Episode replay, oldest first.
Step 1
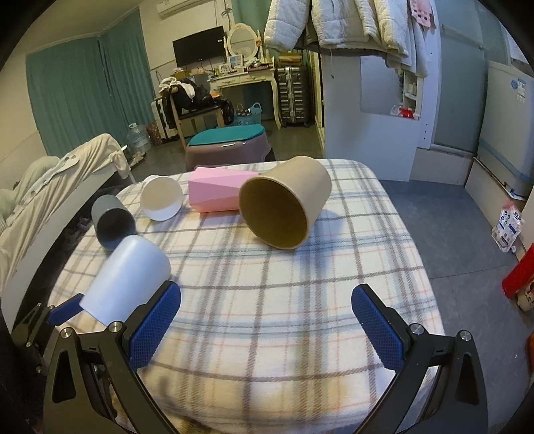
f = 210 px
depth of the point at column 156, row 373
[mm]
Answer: 135 millimeters
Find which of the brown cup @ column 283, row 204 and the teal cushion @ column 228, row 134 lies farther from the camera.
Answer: the teal cushion
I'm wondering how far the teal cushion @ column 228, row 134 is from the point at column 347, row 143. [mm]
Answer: 709 millimeters
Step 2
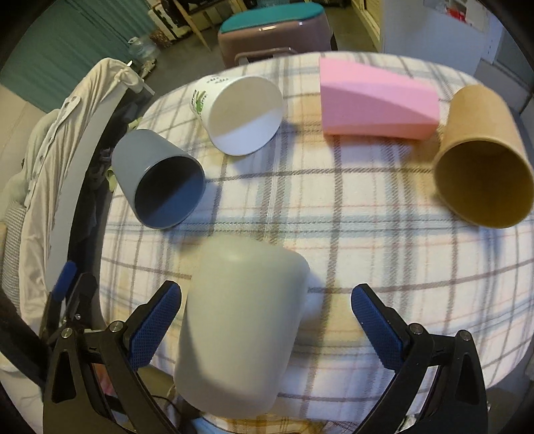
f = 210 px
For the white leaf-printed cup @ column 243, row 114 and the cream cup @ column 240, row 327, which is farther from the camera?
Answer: the white leaf-printed cup
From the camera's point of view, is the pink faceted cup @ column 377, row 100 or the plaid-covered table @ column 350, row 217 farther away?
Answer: the plaid-covered table
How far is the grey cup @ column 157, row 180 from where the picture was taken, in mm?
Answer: 200 millimeters
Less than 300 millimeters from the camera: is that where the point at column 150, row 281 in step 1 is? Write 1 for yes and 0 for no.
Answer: 1
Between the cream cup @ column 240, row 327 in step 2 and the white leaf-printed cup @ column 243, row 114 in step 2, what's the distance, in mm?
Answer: 149 millimeters
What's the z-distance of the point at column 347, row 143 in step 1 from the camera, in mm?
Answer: 1063 millimeters
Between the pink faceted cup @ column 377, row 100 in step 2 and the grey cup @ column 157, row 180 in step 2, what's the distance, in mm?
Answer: 219 millimeters
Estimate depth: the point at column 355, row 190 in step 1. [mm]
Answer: 296 millimeters
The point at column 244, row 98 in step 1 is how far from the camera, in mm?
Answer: 2146 millimeters
